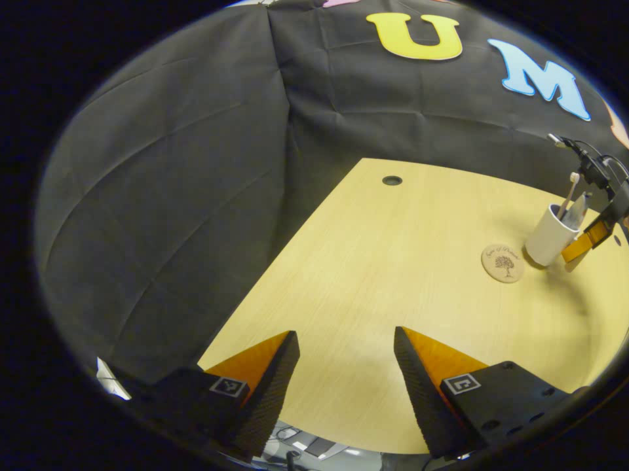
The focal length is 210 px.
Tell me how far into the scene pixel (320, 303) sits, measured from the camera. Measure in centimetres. 35 cm from the camera.
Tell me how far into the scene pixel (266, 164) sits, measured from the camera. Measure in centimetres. 86 cm from the camera.
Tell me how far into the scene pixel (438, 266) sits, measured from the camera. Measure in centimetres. 34 cm from the camera.
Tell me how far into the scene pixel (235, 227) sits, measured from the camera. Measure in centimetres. 83 cm from the camera.
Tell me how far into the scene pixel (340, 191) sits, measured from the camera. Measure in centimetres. 63 cm from the camera.
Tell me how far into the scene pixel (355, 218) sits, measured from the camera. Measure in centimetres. 51 cm from the camera.
